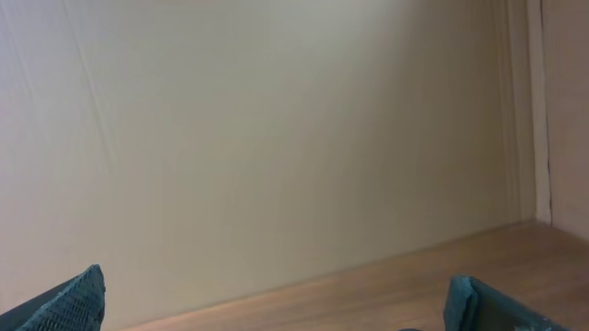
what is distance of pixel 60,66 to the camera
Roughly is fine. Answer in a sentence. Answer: The estimated depth of pixel 60,66 from the camera is 56 centimeters.
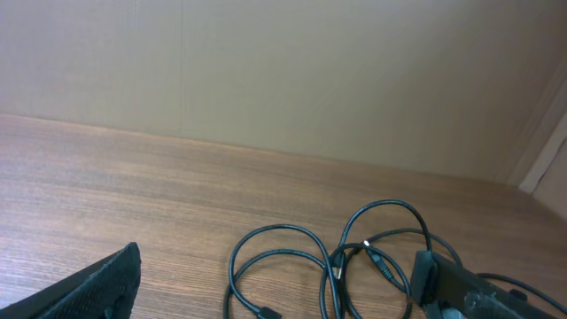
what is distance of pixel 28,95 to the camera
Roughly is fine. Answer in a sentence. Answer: The estimated depth of pixel 28,95 from the camera is 61 centimeters.
